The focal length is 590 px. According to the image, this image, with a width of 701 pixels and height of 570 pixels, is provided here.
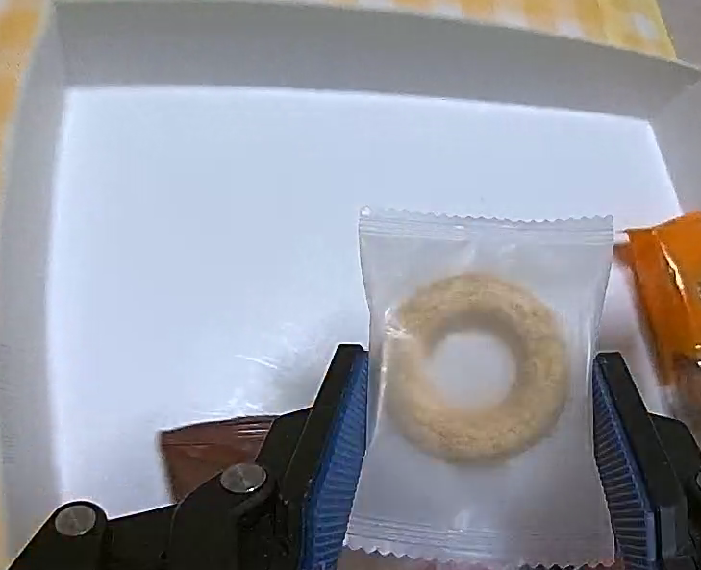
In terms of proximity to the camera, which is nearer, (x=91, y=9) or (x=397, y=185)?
(x=91, y=9)

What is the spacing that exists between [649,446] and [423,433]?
61 mm

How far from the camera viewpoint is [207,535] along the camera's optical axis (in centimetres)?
7.4

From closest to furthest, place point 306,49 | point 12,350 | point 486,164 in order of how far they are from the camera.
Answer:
point 12,350 → point 306,49 → point 486,164

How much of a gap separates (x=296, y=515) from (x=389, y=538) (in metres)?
0.06

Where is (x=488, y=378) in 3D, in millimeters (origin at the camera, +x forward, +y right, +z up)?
(136, 31, -21)

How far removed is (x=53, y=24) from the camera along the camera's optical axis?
191mm

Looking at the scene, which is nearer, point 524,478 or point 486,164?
point 524,478

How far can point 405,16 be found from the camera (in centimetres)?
22.8

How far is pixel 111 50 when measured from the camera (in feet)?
0.70

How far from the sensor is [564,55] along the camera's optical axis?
257 mm

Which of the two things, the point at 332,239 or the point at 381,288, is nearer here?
the point at 381,288

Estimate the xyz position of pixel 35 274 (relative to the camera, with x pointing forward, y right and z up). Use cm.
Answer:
(19.0, -10.9, 0.1)

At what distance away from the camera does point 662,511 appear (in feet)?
0.23

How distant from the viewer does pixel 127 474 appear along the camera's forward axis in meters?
0.20

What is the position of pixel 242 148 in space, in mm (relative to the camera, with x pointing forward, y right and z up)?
(244, -45, 54)

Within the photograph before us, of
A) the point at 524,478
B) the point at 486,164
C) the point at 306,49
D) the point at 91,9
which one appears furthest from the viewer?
the point at 486,164

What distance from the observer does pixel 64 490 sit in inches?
7.33

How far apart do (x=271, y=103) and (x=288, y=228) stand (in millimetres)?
57

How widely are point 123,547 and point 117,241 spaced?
0.530 ft

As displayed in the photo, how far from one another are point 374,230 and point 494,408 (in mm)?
52

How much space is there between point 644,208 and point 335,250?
0.546ft

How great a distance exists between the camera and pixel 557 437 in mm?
134
